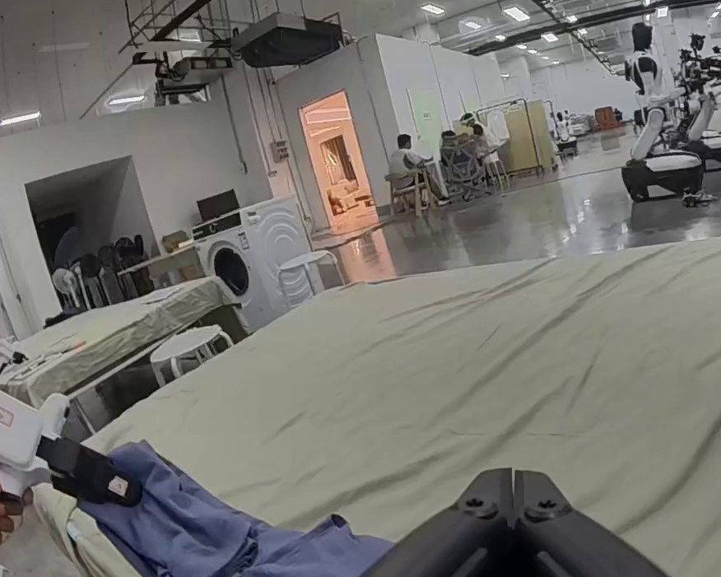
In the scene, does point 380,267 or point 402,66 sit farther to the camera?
point 402,66

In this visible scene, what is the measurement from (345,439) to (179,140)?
8060 mm

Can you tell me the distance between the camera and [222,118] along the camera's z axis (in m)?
8.174

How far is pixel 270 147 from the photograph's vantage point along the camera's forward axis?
835.6 cm

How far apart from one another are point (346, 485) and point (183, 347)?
1.314 metres

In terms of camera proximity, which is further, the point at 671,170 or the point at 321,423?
the point at 671,170

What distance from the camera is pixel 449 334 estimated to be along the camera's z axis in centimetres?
89.3

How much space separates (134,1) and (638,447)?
31.452ft

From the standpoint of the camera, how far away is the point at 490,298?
1.014 m

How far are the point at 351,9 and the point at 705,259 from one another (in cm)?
894.7

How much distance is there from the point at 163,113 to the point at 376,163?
382.8cm

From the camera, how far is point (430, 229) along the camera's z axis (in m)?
5.598

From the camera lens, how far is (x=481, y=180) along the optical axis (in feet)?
23.278

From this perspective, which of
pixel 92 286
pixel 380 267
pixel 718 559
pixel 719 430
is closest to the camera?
pixel 718 559

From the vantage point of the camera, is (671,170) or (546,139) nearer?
(671,170)

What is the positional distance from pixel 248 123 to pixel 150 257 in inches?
113.30

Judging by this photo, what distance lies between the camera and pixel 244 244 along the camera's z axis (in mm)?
3043

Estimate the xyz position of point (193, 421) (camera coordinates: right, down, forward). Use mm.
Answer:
(-350, 260, 911)

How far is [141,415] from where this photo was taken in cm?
104.4

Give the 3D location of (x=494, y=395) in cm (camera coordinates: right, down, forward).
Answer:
(17.9, 14.9, 61.6)

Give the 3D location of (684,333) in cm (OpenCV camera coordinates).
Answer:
(46.4, 7.0, 56.3)

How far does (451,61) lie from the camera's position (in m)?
7.790

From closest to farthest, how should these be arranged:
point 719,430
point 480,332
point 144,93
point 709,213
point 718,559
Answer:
1. point 718,559
2. point 719,430
3. point 480,332
4. point 709,213
5. point 144,93
